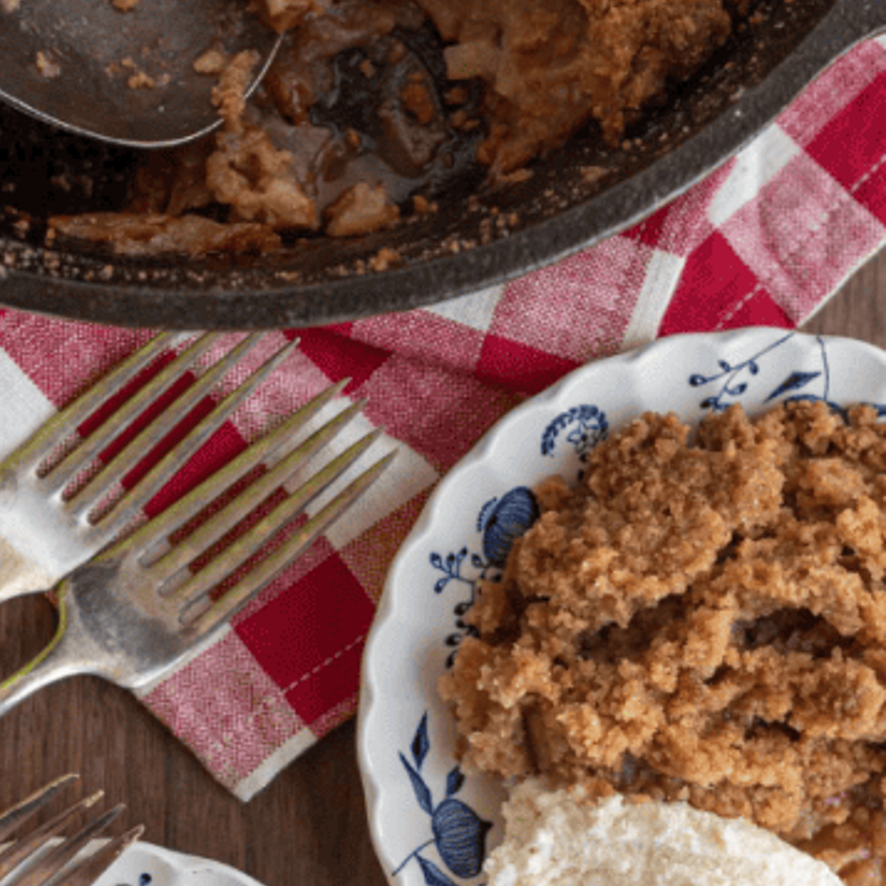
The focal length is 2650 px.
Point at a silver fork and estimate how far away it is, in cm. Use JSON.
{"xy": [110, 626], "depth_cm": 51.6}
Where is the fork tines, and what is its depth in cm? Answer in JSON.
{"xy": [140, 425], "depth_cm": 52.5}
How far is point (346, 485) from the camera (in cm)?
52.3
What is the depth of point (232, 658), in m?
0.524
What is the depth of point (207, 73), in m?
0.476
